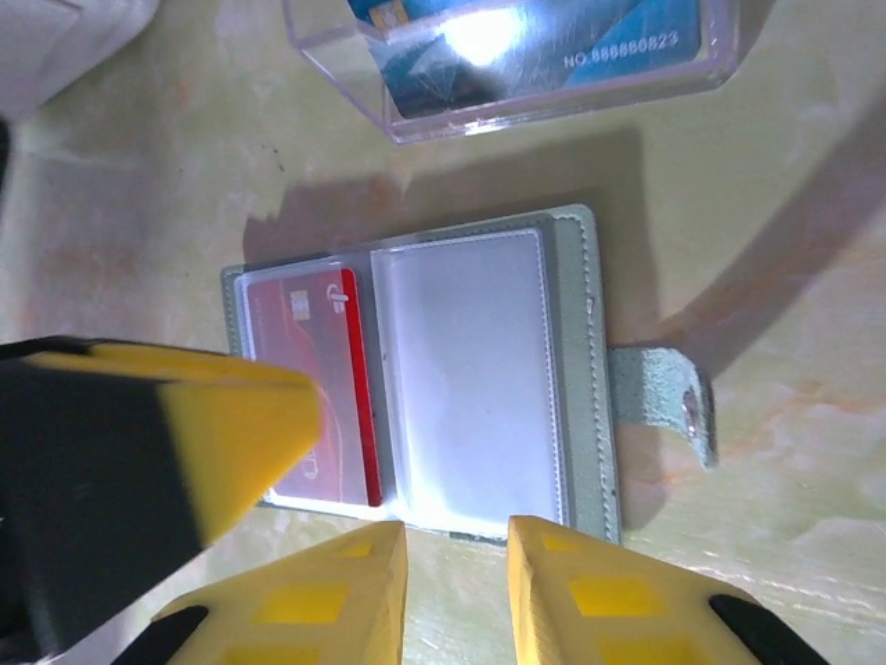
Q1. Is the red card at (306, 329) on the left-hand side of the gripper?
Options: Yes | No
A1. Yes

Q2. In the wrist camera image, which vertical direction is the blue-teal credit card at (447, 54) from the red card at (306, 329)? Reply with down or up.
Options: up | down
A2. up

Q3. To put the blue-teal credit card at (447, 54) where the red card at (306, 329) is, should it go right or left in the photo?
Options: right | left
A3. left

